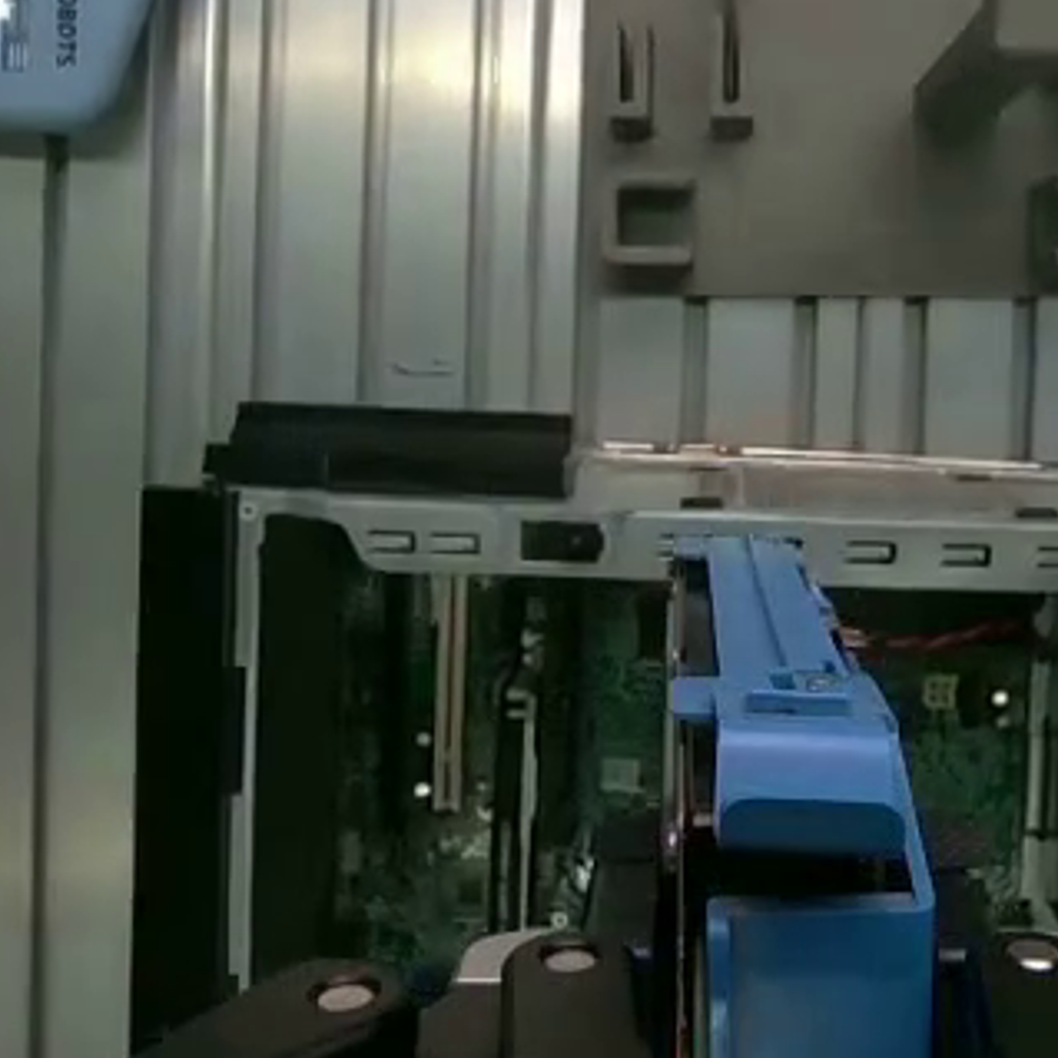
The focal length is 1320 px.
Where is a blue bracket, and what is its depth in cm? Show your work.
Pixel: (820, 970)
Opposite edges: (721, 849), (916, 831)
Span in pixels = sqrt((916 - 721)^2 + (849 - 831)^2) = 196 px
True span ≈ 1.9 cm
Distance from the camera = focal length * true span / span in pixels = 1320 * 1.9 / 196 = 12.8 cm
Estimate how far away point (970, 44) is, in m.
0.368
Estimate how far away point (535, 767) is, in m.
0.469
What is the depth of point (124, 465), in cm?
49.1
